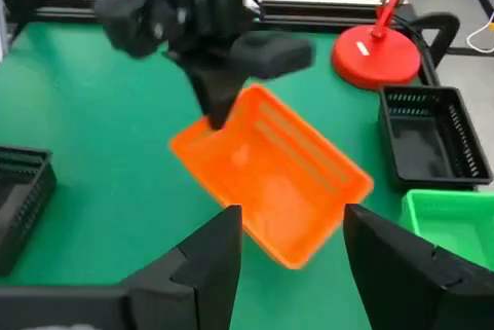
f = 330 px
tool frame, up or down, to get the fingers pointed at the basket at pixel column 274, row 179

Down.

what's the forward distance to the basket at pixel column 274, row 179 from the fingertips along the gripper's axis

23.4 centimetres.

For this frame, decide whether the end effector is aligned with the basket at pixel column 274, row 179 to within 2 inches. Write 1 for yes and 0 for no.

0

